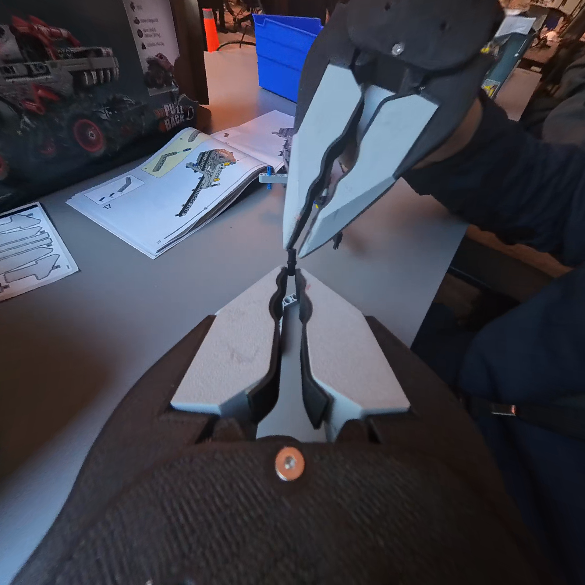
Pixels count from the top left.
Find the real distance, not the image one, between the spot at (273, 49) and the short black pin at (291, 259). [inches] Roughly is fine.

about 21 in

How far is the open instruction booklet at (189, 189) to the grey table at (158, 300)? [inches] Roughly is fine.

about 6 in

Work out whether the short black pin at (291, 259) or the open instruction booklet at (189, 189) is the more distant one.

the open instruction booklet

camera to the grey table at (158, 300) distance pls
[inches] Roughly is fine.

about 8 in

